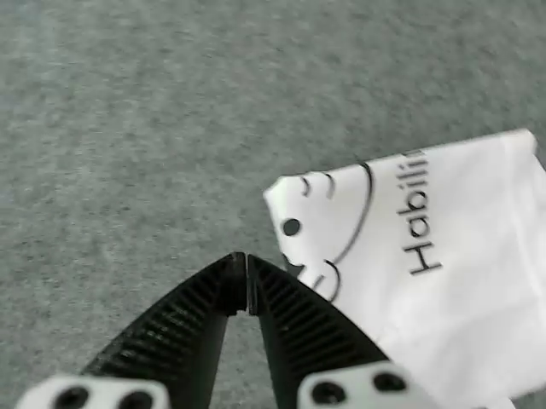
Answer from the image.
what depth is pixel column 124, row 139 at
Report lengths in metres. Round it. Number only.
0.23
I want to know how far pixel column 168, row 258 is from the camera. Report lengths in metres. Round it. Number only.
0.23
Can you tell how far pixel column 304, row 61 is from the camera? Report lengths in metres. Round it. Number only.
0.25
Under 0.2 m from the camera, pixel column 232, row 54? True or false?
false
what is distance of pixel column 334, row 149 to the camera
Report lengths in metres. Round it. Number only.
0.24
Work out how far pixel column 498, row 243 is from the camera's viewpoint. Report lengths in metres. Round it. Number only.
0.25
